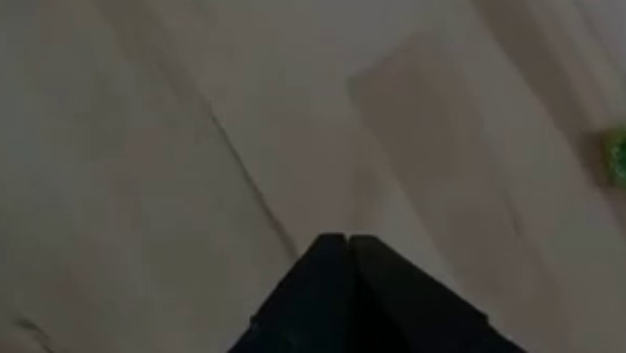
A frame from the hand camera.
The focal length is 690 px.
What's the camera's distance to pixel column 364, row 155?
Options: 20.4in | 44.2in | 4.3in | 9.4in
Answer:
9.4in
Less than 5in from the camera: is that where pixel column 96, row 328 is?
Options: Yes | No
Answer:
No
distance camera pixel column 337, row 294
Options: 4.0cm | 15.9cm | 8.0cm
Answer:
8.0cm
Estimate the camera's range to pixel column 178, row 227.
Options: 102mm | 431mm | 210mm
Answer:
210mm
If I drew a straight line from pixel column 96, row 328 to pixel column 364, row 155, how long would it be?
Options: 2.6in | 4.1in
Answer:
4.1in
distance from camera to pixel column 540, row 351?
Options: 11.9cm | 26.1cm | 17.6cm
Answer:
26.1cm
